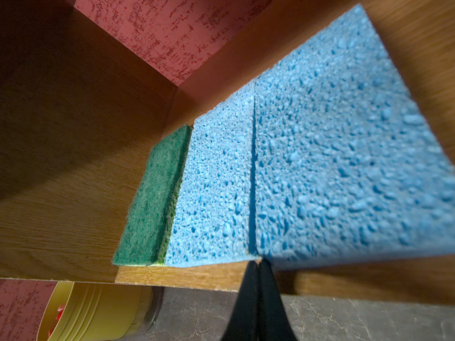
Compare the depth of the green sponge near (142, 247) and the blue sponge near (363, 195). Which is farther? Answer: The green sponge.
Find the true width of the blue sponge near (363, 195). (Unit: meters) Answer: 0.077 meters.
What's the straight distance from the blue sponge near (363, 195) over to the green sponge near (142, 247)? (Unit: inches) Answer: 6.2 inches.
